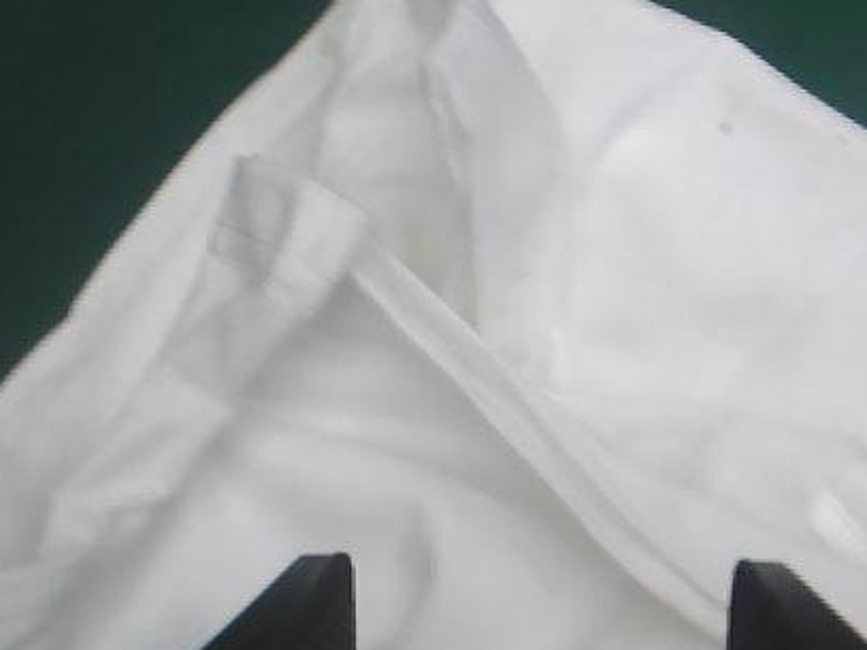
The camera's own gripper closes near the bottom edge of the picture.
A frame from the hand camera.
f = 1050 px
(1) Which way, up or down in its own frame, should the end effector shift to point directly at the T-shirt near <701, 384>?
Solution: Down
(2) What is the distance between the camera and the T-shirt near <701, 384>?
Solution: 25.4 cm
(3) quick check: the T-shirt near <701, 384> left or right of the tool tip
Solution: Right
